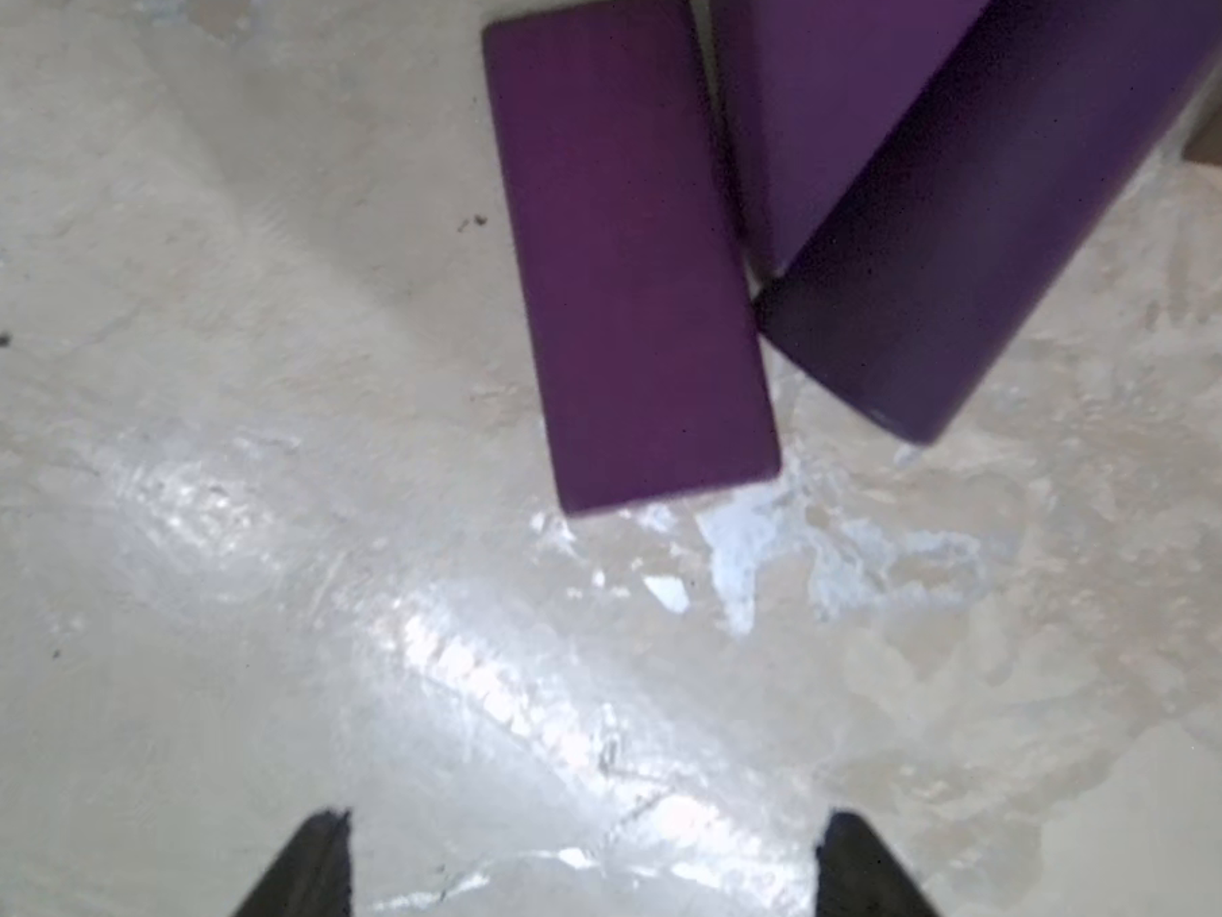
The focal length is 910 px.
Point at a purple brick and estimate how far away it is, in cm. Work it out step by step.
Location: (633, 249)
Edges: (582, 2), (672, 495)
Size in the image = √((672 − 582)² + (495 − 2)²) = 501 px
Physical size ≈ 6.2 cm
Distance = focal length × physical size / size in the image = 910 × 6.2 / 501 = 11.3 cm
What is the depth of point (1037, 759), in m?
0.161
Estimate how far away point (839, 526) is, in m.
0.148
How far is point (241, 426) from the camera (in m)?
0.141
